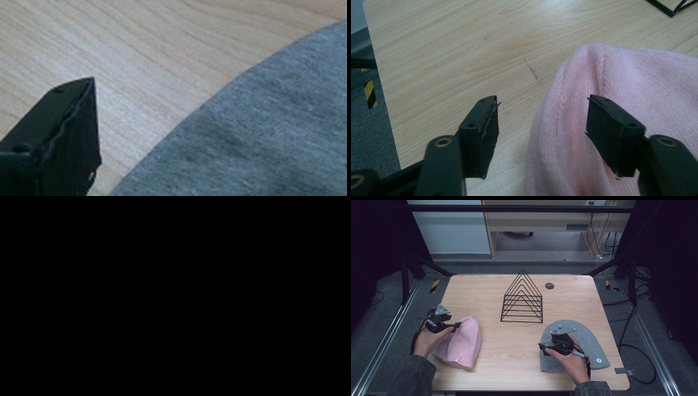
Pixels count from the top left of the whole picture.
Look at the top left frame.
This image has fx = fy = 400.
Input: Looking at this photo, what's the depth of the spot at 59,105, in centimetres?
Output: 8.5 centimetres.
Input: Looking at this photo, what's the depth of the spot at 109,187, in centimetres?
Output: 13.8 centimetres.
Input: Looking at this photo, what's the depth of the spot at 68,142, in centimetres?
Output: 7.9 centimetres.
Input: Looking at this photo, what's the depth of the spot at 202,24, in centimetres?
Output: 16.4 centimetres.
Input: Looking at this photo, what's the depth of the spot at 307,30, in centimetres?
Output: 15.7 centimetres.
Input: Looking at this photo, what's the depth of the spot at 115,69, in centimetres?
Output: 15.9 centimetres.
